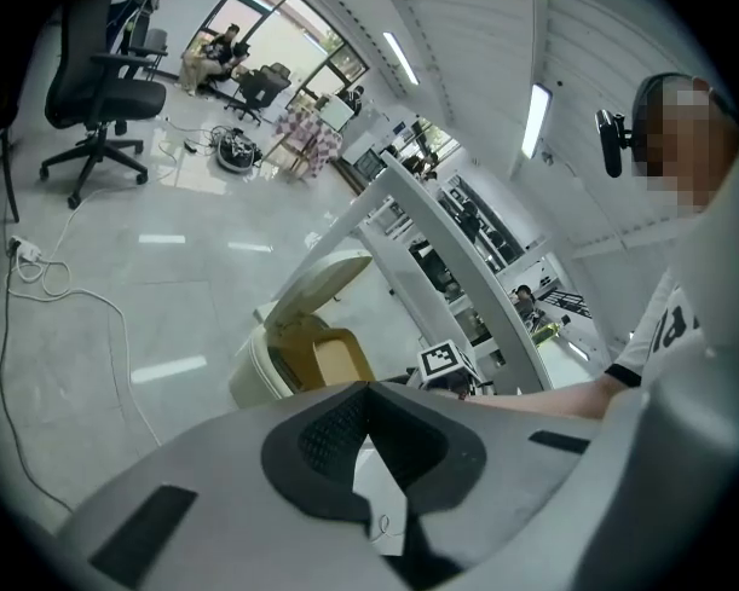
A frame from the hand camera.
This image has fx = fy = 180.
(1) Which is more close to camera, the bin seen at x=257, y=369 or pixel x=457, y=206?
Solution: The bin seen at x=257, y=369.
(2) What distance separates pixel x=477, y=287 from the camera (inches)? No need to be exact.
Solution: About 14 in.
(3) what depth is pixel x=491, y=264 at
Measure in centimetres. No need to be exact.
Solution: About 302 cm.
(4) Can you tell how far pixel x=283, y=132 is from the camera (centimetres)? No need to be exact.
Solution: About 134 cm.
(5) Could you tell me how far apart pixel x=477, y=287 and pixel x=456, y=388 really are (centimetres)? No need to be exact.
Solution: About 22 cm.
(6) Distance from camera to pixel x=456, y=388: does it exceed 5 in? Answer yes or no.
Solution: Yes.
